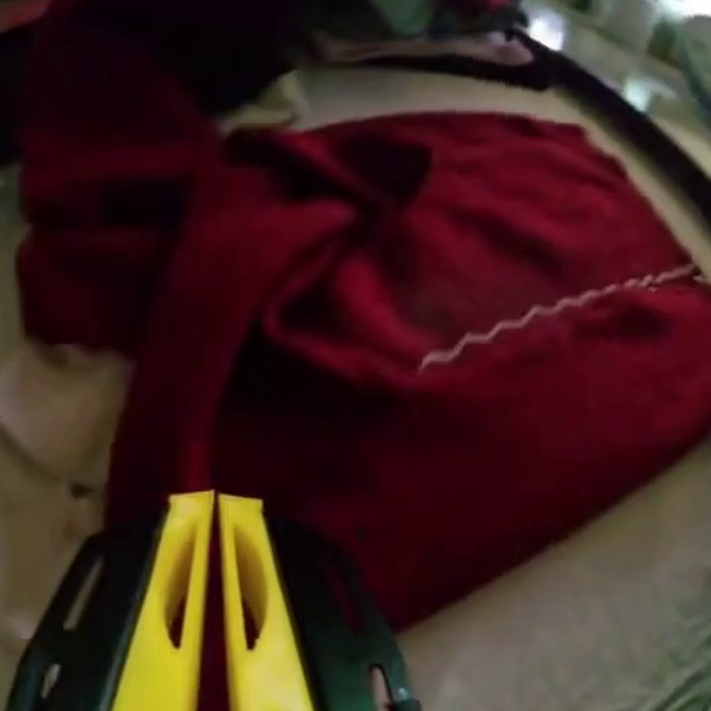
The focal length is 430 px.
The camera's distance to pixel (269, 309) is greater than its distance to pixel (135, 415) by 31 millimetres.
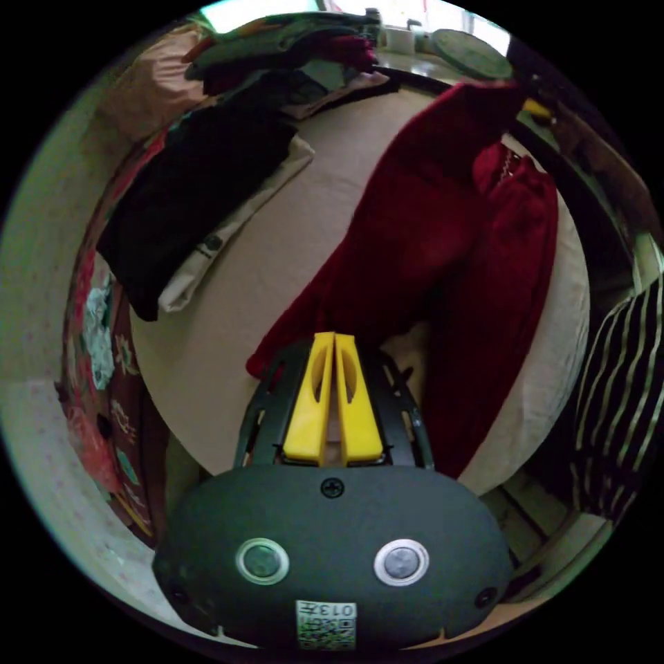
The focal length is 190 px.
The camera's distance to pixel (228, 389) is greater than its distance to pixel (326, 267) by 35 millimetres.
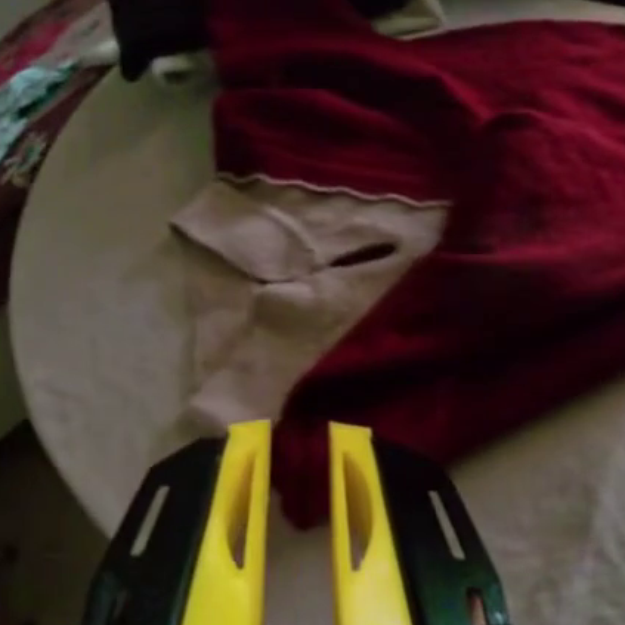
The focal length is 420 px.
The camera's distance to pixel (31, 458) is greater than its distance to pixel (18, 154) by 472 millimetres.
